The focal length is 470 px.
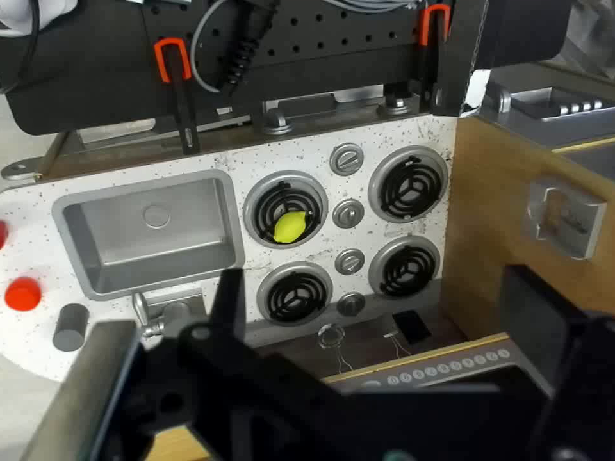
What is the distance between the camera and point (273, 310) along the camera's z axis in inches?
31.48

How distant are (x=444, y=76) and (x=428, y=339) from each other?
1.704 feet

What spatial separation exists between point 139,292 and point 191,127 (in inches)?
13.49

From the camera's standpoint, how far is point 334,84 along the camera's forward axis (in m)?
0.513

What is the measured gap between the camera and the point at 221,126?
2.410 ft

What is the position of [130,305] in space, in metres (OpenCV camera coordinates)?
(-0.281, 0.118, 0.737)

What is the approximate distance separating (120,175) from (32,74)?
0.223 m

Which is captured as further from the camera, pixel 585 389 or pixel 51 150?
pixel 51 150

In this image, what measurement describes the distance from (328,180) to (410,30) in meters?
0.268

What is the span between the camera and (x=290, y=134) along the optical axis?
0.686 m

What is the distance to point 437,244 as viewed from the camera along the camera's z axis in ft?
2.786

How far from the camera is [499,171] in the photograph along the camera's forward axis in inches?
26.21

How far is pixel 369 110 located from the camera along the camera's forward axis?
0.752 m

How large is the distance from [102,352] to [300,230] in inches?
24.42

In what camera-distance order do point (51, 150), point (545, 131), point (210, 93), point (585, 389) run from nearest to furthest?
point (585, 389) < point (210, 93) < point (545, 131) < point (51, 150)

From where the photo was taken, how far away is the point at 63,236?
0.658m

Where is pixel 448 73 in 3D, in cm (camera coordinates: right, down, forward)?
(14.9, -16.6, 50.1)

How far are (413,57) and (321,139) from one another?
0.199 meters

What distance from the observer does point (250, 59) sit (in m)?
0.468

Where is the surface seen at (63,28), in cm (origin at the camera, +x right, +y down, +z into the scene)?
(-22.0, -18.2, 41.7)

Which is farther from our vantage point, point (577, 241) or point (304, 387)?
point (577, 241)

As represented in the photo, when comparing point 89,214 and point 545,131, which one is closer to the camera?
point 545,131

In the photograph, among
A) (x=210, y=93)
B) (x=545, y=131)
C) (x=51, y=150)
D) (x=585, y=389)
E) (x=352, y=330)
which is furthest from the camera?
(x=352, y=330)
